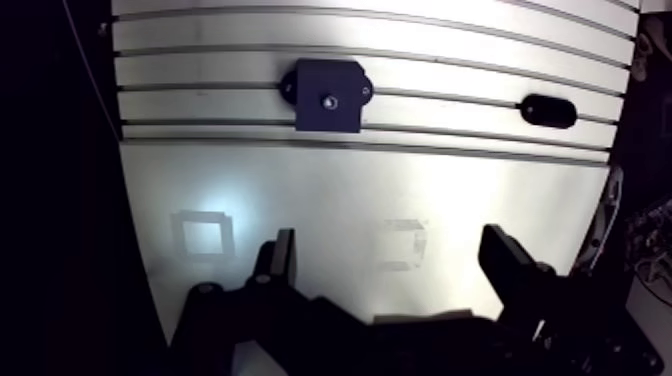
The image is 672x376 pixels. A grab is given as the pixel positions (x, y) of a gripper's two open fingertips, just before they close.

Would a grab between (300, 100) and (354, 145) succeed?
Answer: No

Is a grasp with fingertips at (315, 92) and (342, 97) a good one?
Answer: No

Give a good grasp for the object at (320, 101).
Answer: [[290, 93], [367, 97]]

